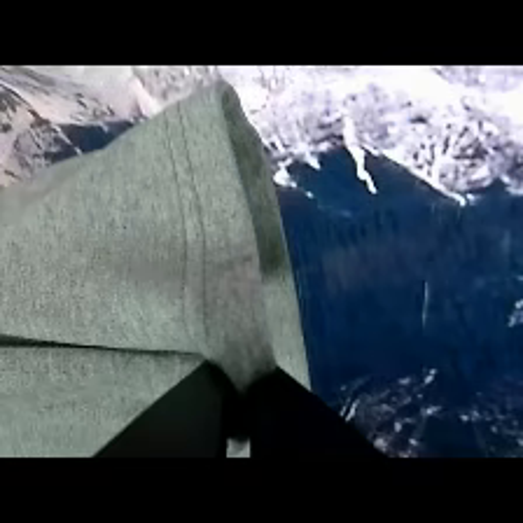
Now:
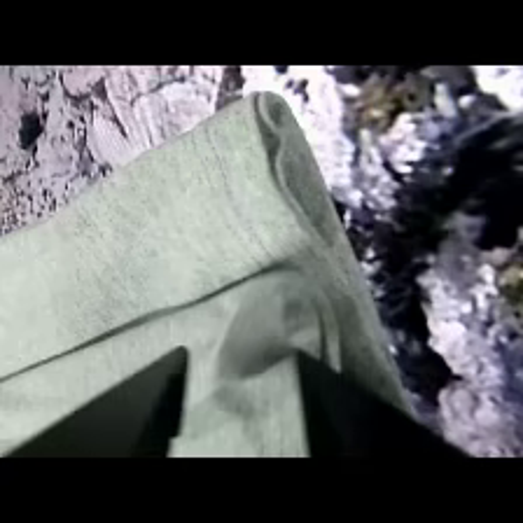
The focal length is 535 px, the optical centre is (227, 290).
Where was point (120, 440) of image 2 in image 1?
on the gripper
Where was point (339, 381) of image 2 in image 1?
on the gripper
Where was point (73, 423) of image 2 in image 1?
on the gripper
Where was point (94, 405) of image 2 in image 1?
on the gripper
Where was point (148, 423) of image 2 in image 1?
on the gripper
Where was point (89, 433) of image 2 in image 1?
on the gripper
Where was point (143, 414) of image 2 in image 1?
on the gripper
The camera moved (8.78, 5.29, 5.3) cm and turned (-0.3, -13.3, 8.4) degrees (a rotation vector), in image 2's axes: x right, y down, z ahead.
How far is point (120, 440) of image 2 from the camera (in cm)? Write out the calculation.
Match in image 1: it moves with the camera, so can't triangulate
Depth by eye ≈ 10.6 cm
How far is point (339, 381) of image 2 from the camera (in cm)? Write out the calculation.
Match in image 1: it moves with the camera, so can't triangulate
Depth by eye ≈ 13.7 cm
